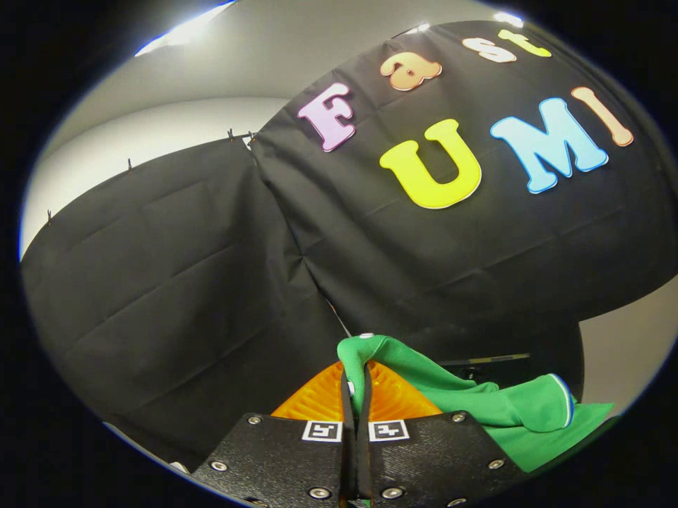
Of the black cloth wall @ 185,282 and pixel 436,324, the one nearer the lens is the black cloth wall @ 185,282.
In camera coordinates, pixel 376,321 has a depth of 0.865 m.
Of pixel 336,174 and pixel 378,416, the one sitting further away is pixel 336,174.
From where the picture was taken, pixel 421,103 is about 0.625 m away.
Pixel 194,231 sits 0.738 m from the camera.
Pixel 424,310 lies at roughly 0.805 m from the camera.
